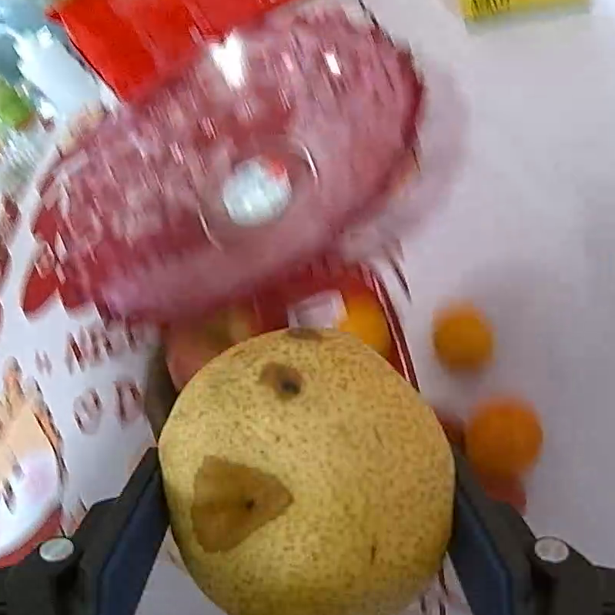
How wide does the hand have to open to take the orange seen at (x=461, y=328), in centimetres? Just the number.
3.2
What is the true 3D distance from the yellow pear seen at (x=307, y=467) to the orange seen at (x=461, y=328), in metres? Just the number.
0.173
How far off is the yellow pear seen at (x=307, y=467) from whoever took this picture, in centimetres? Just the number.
7.9
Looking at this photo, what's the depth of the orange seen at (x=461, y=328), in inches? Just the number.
9.1
